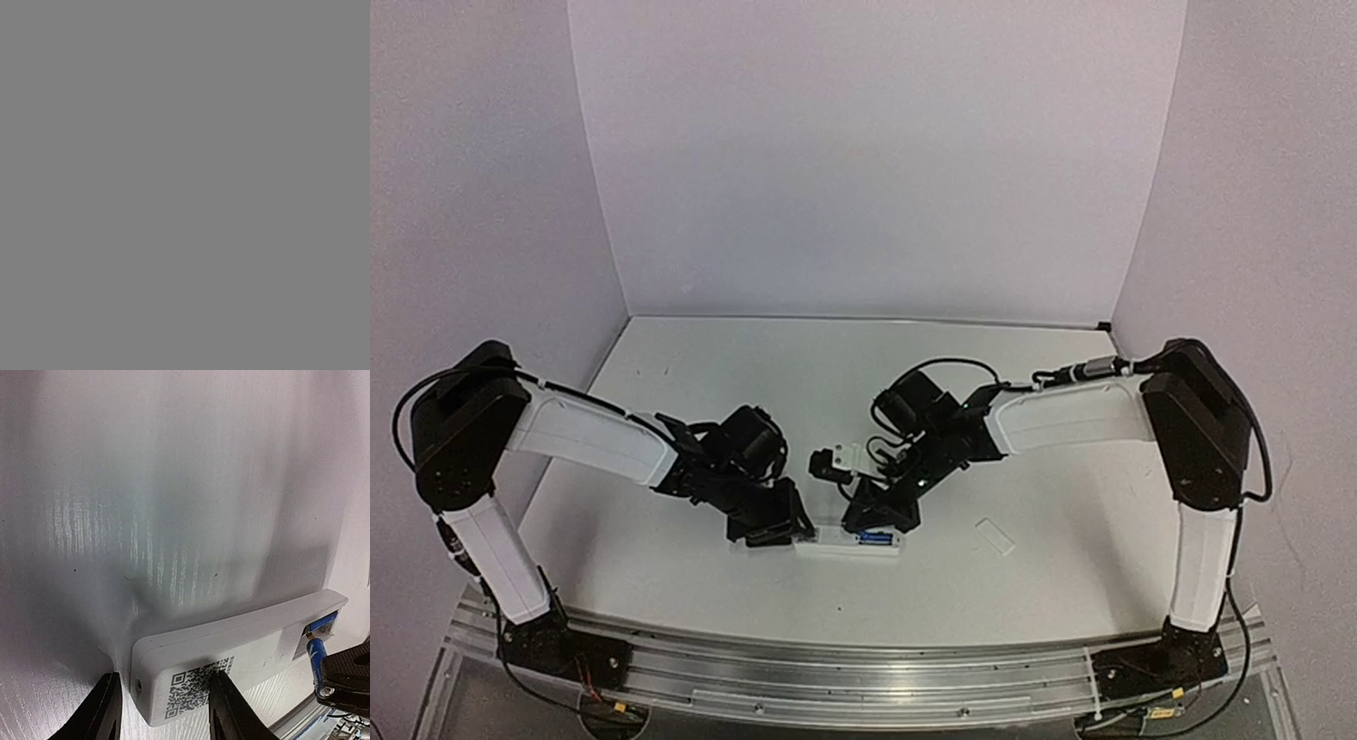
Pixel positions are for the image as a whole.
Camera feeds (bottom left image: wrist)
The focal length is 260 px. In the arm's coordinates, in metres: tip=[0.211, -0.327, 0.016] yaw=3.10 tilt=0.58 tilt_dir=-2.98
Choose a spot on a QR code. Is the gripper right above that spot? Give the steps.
QR code: at (194, 682)
Where the gripper would land: (163, 686)
Error right in the picture ≈ 0.008 m
Error up in the picture ≈ 0.006 m
Picture right, in the arm's axes = (cos(yaw), sin(yaw)) = (cos(3.10), sin(3.10)) = (-0.999, 0.042)
Picture up, in the arm's axes = (-sin(yaw), cos(yaw)) = (-0.042, -0.999)
Move = error right × picture right + error up × picture up = 0.008 × (-0.999, 0.042) + 0.006 × (-0.042, -0.999) = (-0.008, -0.006) m
Target = tip + move = (0.211, -0.327) + (-0.008, -0.006) = (0.203, -0.333) m
Length of the move = √((-0.008)² + (-0.006)²) = 0.010 m
Lined up (within 0.02 m)? 0.010 < 0.02, so yes
